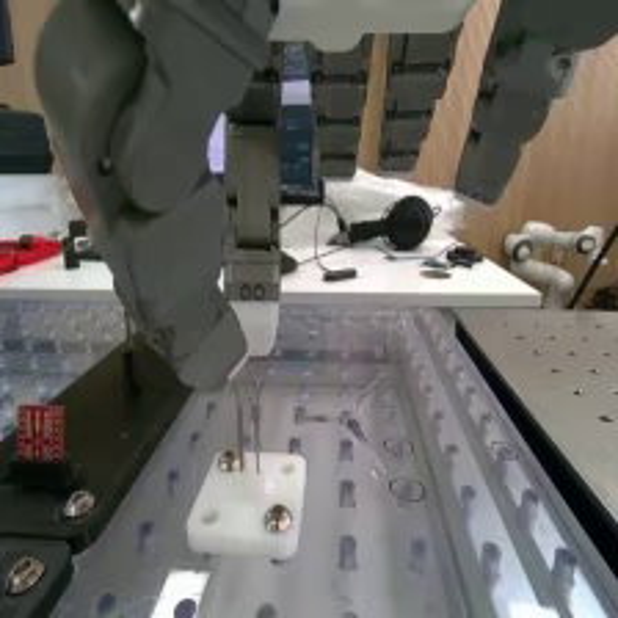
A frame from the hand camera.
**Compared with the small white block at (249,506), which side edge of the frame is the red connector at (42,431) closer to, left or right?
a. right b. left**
b. left

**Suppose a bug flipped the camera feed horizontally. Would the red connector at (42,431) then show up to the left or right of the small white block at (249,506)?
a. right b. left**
a. right

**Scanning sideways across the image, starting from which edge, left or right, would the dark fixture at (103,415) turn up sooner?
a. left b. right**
a. left

